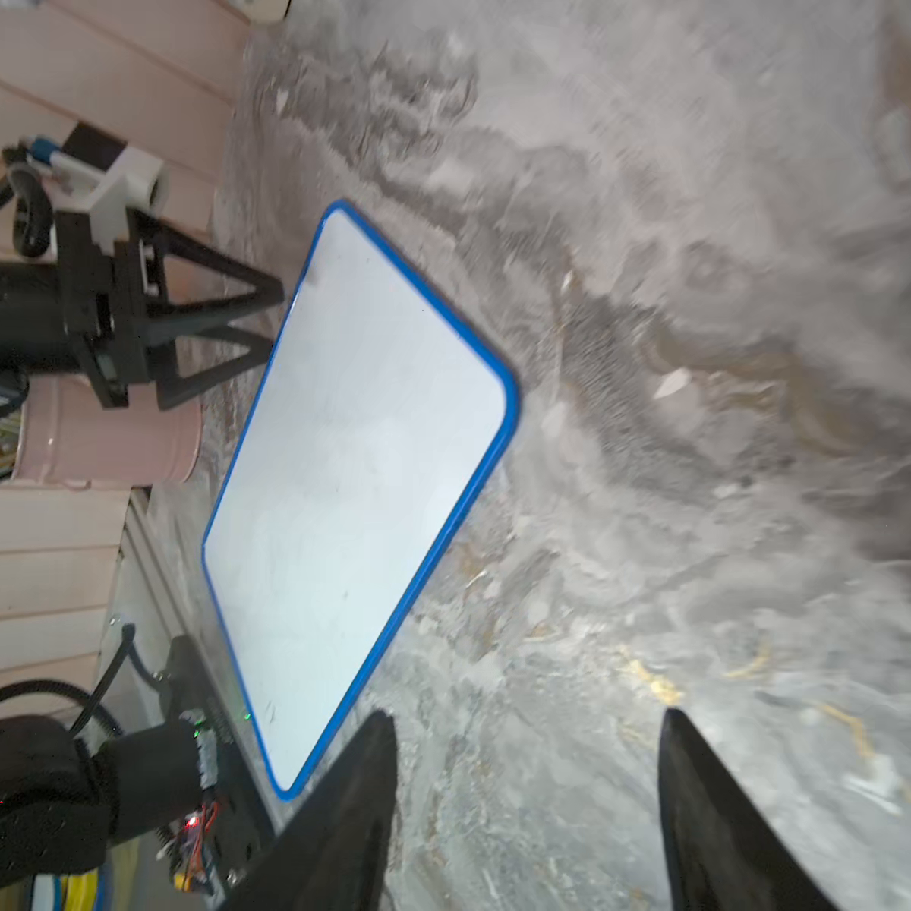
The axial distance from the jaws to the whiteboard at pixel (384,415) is 20 cm.
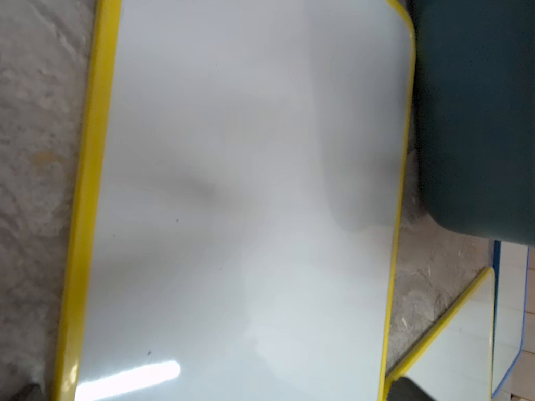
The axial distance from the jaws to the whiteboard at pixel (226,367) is 3 cm.
